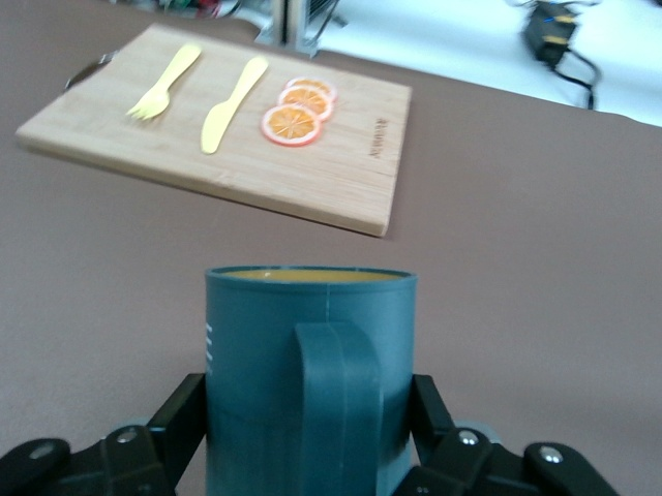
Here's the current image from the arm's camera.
Q1. Work out how far the surface at 497,457 is from the camera's viewpoint.
1: 68mm
2: 44mm
3: 105mm
4: 163mm
A1. 3

Q2. Quick sanity check: the surface at 208,118 more than 300mm out from the camera?
1: Yes
2: No
A2. 1

Q3. Is the surface at 390,257 nearer to the camera than the surface at 448,469, or the other way round?
1: the surface at 390,257
2: the surface at 448,469
A3. 2

Q4. How far off is the surface at 325,436 from whoever took this picture?
1: 103mm
2: 70mm
A4. 1

Q5. In terms of depth, which comes first from the camera: the surface at 461,199 or the surface at 21,439?
1: the surface at 461,199
2: the surface at 21,439
A5. 2

